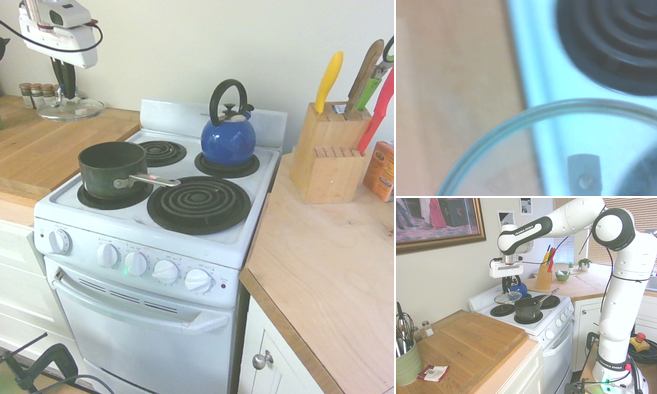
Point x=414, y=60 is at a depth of 37 cm.
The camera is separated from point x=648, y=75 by 35 cm.
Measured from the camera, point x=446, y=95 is 37 cm away.
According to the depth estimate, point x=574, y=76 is 36 cm from the camera.
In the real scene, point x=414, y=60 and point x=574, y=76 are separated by 16 cm, point to point.
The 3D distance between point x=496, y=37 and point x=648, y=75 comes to 14 cm.
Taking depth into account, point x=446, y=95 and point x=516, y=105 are 7 cm apart.
